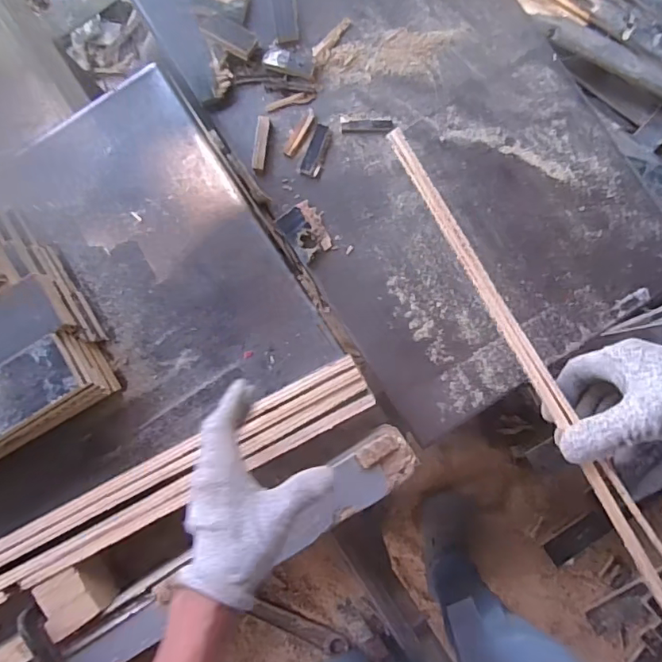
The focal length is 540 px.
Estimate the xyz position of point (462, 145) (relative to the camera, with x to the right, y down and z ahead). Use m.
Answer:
(0.156, -0.220, 0.645)

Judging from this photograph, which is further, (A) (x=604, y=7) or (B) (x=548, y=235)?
(A) (x=604, y=7)

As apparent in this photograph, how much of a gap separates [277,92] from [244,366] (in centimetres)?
33.0

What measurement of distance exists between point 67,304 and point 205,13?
37.4 cm

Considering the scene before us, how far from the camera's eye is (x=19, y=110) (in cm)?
76.3

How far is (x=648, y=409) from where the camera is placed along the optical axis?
37.4 cm

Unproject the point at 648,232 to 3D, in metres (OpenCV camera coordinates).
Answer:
(0.368, -0.115, 0.631)

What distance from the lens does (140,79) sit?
65.1 cm

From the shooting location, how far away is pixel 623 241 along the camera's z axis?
63.5cm

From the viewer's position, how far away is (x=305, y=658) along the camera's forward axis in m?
0.734

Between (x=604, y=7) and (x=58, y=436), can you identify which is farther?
(x=604, y=7)

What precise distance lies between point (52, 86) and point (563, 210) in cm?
69.6

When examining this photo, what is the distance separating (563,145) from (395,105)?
0.203 meters

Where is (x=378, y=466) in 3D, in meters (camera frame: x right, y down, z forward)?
(0.051, 0.145, 0.583)

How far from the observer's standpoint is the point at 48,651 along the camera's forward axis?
0.593 m

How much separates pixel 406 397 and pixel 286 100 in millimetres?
383

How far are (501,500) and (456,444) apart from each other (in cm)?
18.6

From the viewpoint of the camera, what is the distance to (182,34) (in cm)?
64.5

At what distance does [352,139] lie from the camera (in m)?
0.649

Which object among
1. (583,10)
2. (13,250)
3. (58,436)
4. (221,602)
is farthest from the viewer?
(583,10)

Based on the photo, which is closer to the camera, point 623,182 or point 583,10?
point 623,182

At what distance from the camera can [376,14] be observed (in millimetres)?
649

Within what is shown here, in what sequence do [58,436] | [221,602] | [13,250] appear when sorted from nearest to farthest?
[221,602] < [13,250] < [58,436]
